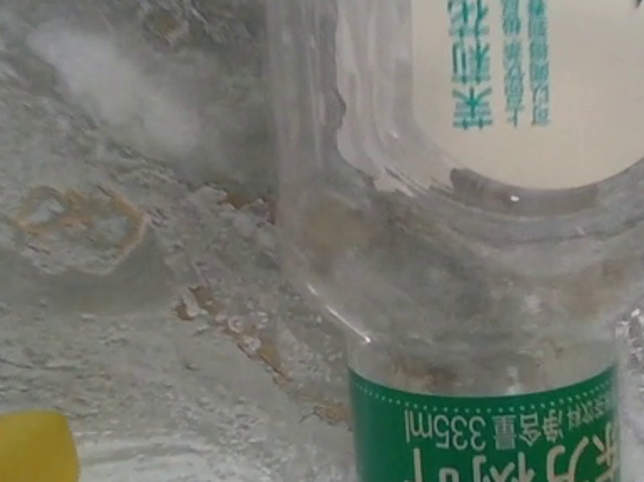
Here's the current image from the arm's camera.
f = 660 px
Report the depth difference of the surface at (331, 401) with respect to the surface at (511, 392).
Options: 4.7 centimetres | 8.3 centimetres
4.7 centimetres
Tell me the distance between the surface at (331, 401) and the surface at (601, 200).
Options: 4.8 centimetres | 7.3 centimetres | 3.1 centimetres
7.3 centimetres
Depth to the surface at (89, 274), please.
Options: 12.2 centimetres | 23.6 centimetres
12.2 centimetres
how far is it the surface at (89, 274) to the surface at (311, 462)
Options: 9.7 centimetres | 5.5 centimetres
5.5 centimetres
